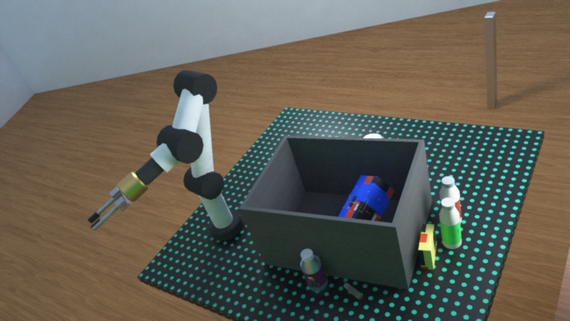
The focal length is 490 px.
i need the depth for the plug at pixel 353,291
[feet] Number only. 3.9
What's the 3D distance the bottle at pixel 313,271 to the plug at pixel 353,291? [feet] Number only. 0.4
Of the two, the spot at pixel 266,183 and the spot at pixel 390,260, which is closest to the camera? spot at pixel 390,260
